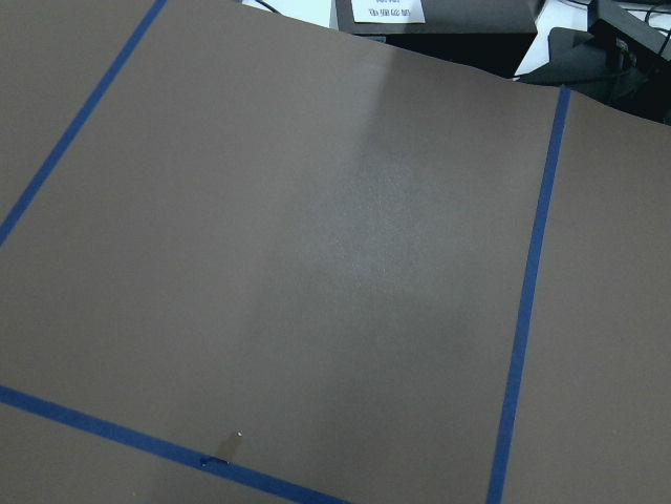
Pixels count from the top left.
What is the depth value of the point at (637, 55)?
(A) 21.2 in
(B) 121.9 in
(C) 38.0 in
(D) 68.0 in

A

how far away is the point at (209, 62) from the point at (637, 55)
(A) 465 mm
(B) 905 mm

A

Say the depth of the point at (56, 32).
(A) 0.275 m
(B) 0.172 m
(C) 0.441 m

C

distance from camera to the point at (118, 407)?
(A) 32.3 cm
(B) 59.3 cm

A

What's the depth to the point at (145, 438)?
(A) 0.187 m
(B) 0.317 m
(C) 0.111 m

B

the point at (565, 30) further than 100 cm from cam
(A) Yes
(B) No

B

